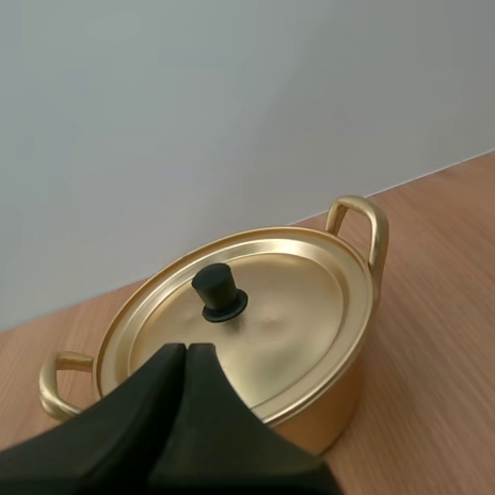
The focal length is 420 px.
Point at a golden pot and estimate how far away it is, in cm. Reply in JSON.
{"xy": [339, 411], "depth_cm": 21.2}
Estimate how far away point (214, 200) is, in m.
0.419
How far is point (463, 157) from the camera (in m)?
0.414
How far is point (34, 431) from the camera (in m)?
0.326
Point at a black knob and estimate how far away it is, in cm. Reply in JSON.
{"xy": [219, 290], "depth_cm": 22.5}
